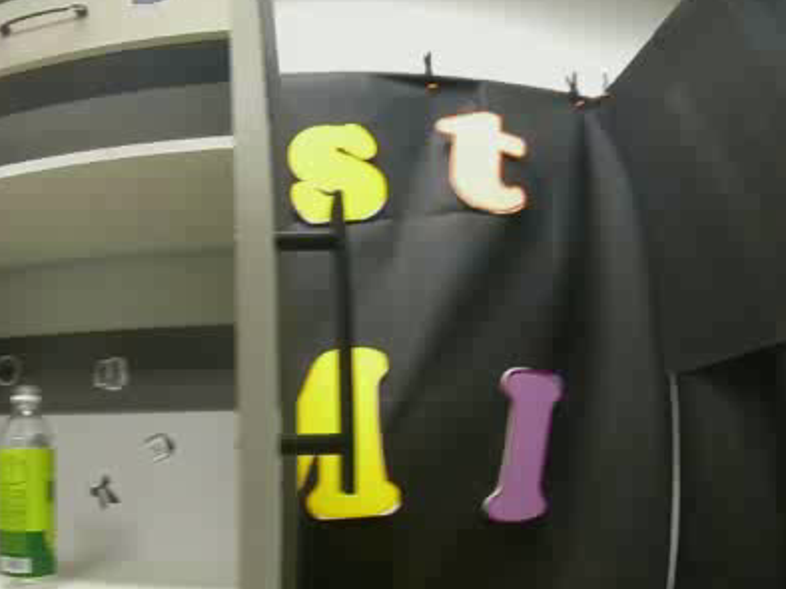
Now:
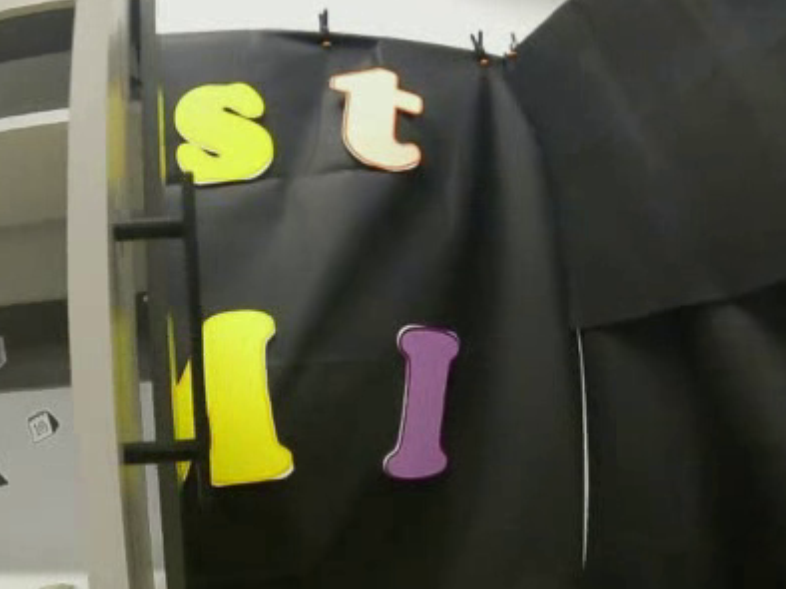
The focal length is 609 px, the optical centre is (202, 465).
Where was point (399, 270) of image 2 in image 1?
[505, 312]
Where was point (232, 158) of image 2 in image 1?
[346, 198]
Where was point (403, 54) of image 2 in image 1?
[504, 97]
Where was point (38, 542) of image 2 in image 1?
[147, 557]
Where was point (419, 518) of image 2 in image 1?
[516, 562]
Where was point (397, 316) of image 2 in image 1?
[503, 358]
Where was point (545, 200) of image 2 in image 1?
[640, 245]
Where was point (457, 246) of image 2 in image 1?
[560, 290]
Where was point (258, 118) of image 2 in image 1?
[370, 159]
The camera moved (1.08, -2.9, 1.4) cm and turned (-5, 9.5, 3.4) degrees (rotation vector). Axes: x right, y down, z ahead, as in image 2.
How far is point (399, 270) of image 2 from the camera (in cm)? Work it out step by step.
Same point in image 1: (505, 312)
Lens distortion: too large to triangulate
Depth by eye: about 94.2 cm
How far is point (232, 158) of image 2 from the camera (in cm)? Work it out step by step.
Same point in image 1: (346, 198)
Lens distortion: too large to triangulate
Depth by eye: about 90.6 cm
